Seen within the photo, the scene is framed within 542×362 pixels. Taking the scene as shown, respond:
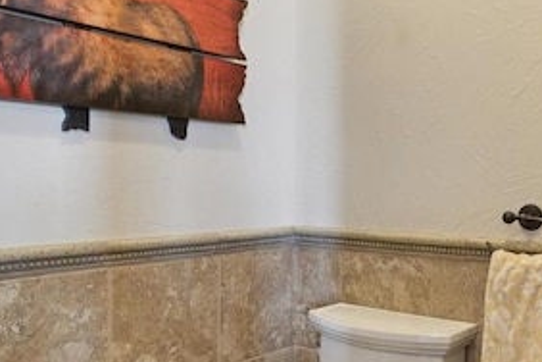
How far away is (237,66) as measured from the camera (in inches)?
67.1

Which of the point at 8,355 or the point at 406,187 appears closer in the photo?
the point at 8,355

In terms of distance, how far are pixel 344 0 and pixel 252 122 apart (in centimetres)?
45

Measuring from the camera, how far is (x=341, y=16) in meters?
1.75

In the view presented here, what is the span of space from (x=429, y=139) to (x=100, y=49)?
0.82m

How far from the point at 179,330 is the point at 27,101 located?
2.09 ft

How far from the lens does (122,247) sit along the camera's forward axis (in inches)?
56.9

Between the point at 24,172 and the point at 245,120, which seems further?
the point at 245,120

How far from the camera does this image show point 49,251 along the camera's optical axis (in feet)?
4.39

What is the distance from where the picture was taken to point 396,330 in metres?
1.40

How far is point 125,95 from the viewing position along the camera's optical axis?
146cm

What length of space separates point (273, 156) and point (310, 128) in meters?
0.14

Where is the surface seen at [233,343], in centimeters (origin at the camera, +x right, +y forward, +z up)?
(-10, 165, -46)

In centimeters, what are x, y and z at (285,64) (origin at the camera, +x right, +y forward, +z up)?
(6, 184, 36)

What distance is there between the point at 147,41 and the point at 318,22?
1.81 ft

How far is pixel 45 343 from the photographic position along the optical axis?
1329 mm

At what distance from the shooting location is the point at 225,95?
1666 millimetres

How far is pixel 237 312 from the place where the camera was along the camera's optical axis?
166 cm

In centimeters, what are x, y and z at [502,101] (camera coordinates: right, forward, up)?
(57, 136, 20)

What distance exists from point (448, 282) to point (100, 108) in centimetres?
94

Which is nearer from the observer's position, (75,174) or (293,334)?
(75,174)
